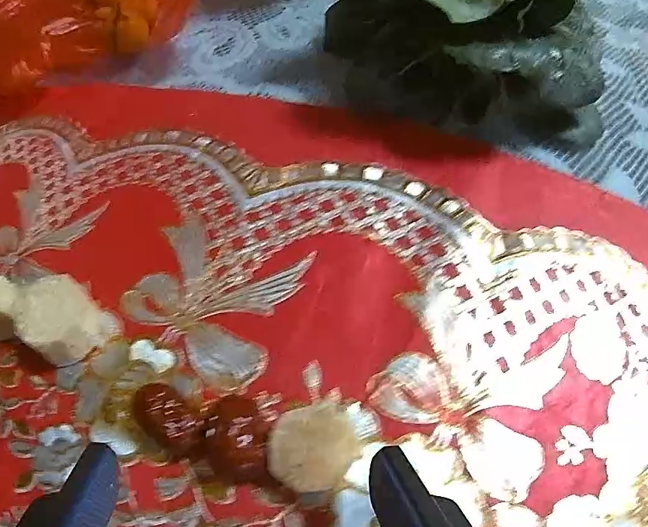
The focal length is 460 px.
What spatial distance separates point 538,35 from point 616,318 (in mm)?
131

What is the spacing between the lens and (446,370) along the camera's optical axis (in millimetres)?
158

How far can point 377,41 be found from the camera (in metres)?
0.250

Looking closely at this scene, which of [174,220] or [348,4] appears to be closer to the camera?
[174,220]

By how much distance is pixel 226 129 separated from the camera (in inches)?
9.08

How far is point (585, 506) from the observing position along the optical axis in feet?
0.421

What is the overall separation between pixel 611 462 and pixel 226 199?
0.193 metres

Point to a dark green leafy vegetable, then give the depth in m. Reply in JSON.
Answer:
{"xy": [463, 7], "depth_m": 0.180}

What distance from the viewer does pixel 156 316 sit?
0.174 m

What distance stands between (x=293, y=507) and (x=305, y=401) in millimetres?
37

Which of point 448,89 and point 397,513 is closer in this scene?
point 397,513

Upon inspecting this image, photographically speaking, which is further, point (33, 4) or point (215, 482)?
point (33, 4)

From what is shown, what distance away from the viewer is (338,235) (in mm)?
191

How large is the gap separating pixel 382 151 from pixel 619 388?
148mm

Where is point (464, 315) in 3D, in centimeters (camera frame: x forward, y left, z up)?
(16.9, -5.4, -1.8)

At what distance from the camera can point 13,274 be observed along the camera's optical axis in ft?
0.623

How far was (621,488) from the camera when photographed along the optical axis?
0.130m

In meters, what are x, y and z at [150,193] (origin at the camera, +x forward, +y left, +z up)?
(0.210, 0.082, 0.035)
